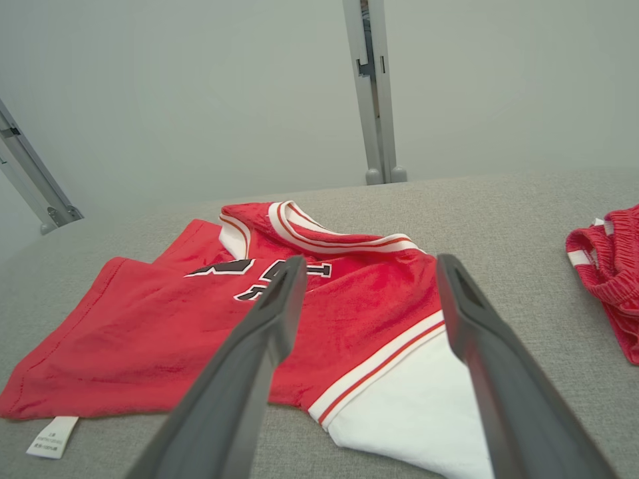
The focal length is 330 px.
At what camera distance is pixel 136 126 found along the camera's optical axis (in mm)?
928

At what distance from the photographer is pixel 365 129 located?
82.2 centimetres

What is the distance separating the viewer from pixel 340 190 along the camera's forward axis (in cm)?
53.2

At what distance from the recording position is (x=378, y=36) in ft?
2.279

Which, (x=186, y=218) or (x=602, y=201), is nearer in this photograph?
(x=602, y=201)

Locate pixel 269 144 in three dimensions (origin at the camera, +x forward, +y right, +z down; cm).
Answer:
(89.1, -13.0, -25.4)

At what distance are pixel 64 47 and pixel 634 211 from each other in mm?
1156

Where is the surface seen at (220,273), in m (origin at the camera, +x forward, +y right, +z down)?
(0.314, -0.090, 0.032)

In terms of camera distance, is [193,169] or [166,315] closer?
[166,315]

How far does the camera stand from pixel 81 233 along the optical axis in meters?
0.587

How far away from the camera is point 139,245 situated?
493mm

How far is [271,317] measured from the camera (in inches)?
3.26

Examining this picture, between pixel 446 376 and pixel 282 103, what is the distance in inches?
29.82

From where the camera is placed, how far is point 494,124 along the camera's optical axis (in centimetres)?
73.7

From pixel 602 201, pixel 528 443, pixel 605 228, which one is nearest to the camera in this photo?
pixel 528 443

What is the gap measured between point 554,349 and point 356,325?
0.154 meters

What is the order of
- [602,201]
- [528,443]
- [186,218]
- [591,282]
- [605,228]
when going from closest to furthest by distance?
[528,443] < [591,282] < [605,228] < [602,201] < [186,218]

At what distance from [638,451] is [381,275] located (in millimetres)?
211

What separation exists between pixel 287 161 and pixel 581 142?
0.739 metres

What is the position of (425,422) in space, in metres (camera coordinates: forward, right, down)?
(0.208, 0.069, 0.120)

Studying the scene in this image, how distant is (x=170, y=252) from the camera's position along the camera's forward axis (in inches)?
17.40

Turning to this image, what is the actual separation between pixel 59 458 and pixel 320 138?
758 mm

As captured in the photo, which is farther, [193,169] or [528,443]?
[193,169]
